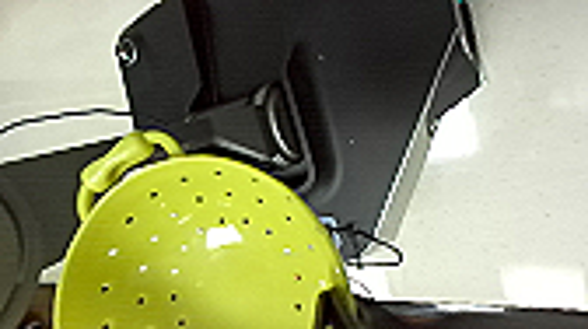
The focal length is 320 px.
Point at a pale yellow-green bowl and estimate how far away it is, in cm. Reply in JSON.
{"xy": [197, 257], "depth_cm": 15.8}
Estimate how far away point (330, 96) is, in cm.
45.6
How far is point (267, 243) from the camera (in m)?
0.153
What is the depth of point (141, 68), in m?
0.665
